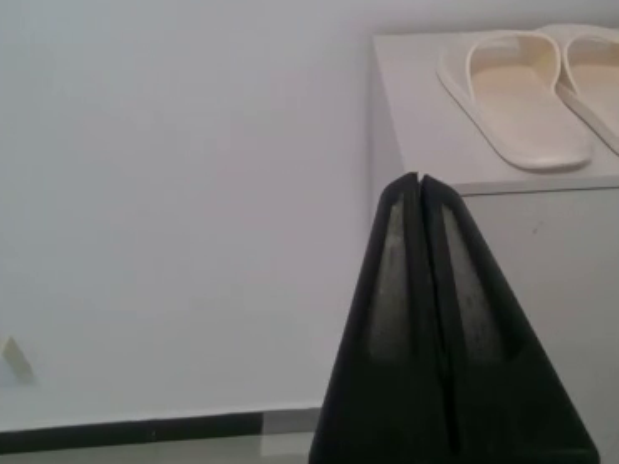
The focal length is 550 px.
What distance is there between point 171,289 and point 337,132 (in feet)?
0.944

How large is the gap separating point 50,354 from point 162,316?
16.3 cm

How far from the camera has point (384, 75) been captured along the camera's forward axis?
40.6cm

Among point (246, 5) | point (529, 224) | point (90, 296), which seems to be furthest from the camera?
point (90, 296)

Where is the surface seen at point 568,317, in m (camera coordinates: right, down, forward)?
(0.186, 0.062, 0.373)

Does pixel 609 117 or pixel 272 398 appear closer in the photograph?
pixel 609 117

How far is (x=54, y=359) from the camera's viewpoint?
755 millimetres

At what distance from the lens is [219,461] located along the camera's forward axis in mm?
851

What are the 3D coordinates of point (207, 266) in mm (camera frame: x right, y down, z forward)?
(-116, 39, 660)

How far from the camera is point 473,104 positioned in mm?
335

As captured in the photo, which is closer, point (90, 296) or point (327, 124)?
point (327, 124)

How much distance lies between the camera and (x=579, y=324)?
37.9cm

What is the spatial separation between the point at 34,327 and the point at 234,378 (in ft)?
0.856

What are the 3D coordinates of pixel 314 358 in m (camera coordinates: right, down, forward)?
(0.010, 0.176, 0.774)

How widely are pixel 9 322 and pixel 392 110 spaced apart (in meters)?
0.576

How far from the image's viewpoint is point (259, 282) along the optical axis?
2.221ft

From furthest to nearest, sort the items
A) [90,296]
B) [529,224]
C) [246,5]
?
[90,296] → [246,5] → [529,224]

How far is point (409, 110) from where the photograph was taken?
35.9cm

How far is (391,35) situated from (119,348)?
1.730ft

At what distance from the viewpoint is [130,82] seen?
1.692 ft

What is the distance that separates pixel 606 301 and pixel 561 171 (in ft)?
0.409

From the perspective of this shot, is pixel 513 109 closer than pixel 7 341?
Yes

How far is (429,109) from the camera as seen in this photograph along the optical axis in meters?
0.360
